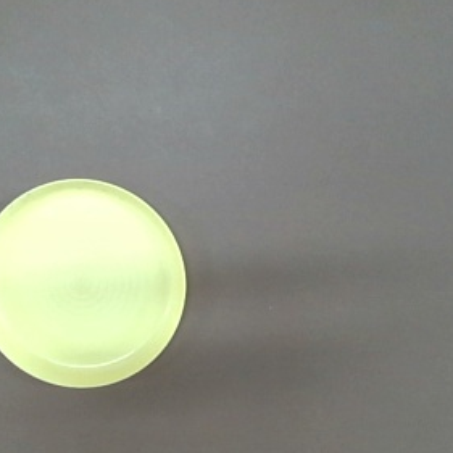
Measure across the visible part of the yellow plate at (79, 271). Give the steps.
Actual span ≈ 18.5 cm
Edges: (79, 179), (79, 386)
Apparent span = 386 − 179 = 207 px
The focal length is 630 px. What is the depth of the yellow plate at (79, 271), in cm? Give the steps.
Distance from the camera = focal length × actual span / apparent span = 630 × 18.5 / 207 = 56.3 cm
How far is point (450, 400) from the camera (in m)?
0.572
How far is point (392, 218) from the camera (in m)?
0.548
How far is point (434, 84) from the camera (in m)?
0.530
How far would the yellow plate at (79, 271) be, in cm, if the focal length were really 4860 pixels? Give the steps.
Distance from the camera = focal length × actual span / apparent span = 4860 × 18.5 / 207 = 434.3 cm
